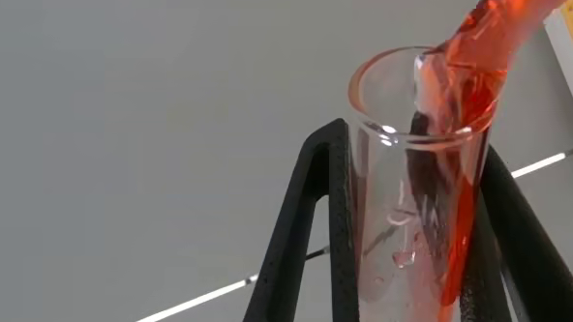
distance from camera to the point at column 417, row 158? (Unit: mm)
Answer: Roughly 97 mm.
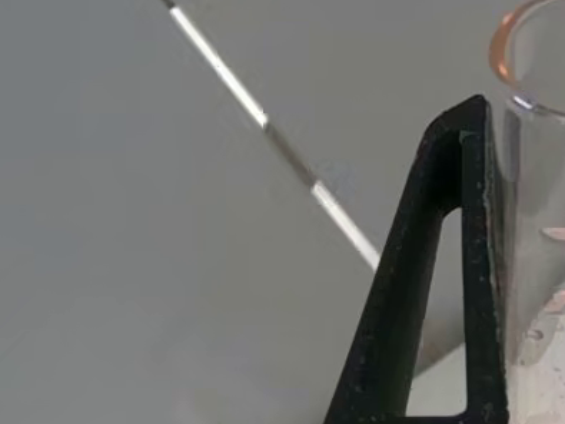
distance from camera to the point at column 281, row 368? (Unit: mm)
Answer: Roughly 546 mm.
